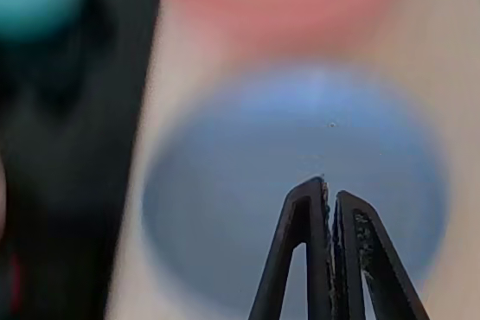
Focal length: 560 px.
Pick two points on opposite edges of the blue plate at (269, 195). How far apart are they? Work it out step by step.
Physical size: about 21.3 cm
Edge pixels: (145, 227), (439, 153)
Size in the image = sqrt((439 - 145)^2 + (227 - 153)^2) = 303 px
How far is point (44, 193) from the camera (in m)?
0.428
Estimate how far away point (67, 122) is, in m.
0.461
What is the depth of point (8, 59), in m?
0.500
